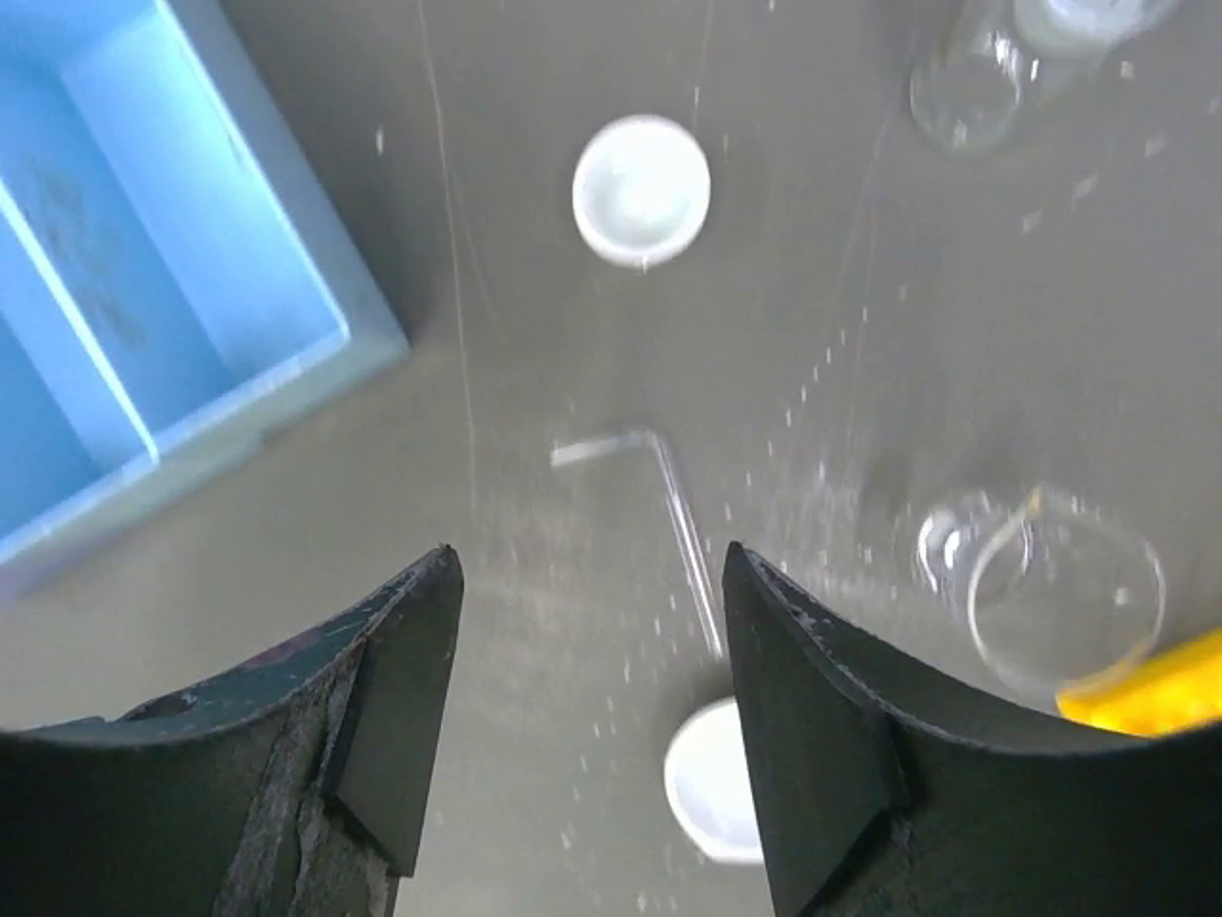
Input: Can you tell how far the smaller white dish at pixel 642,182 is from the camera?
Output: 25.2 cm
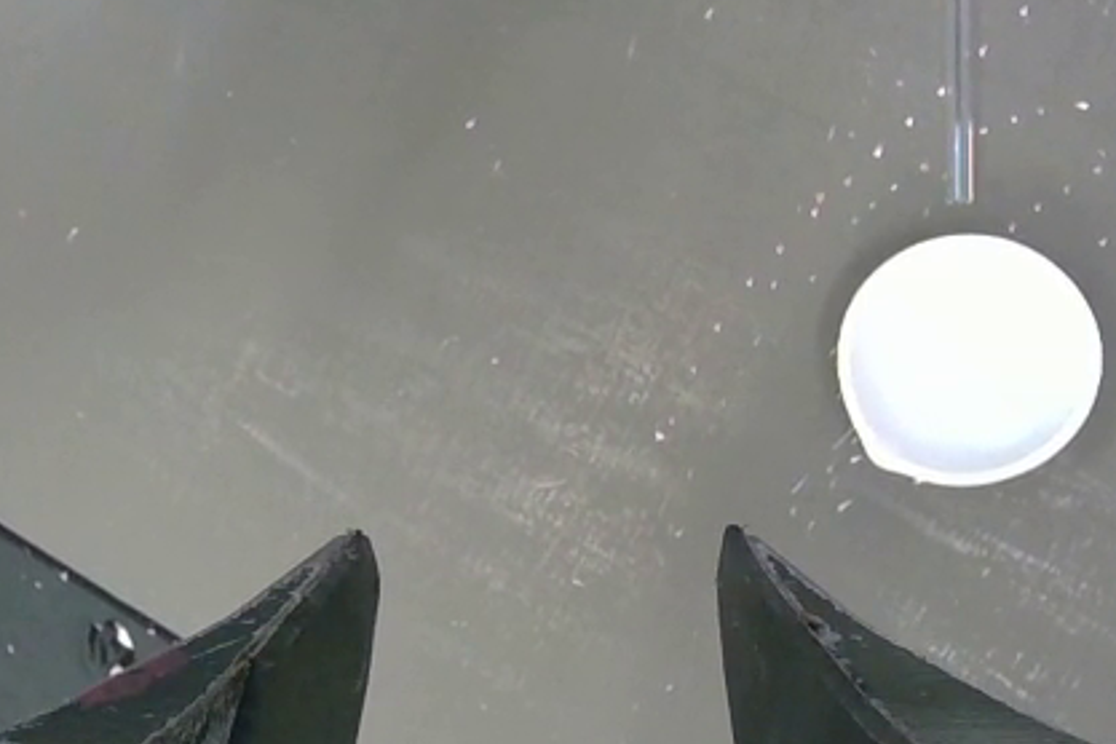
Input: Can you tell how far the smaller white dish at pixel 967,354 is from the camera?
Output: 28.1 cm
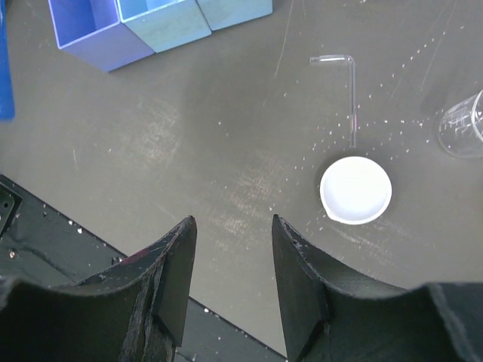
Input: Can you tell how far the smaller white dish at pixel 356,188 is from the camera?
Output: 29.1 cm
